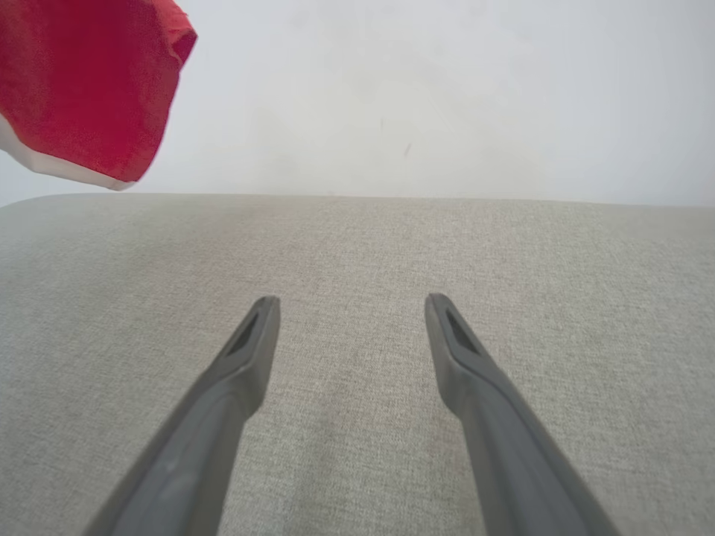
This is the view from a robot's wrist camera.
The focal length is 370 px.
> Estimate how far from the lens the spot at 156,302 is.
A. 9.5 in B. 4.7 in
A. 9.5 in
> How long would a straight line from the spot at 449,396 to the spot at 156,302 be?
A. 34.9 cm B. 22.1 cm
B. 22.1 cm
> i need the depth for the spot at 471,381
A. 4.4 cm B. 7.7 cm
B. 7.7 cm
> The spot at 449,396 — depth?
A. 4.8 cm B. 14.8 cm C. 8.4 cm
C. 8.4 cm
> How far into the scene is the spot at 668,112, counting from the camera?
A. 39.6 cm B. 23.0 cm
A. 39.6 cm
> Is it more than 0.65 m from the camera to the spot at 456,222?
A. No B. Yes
A. No
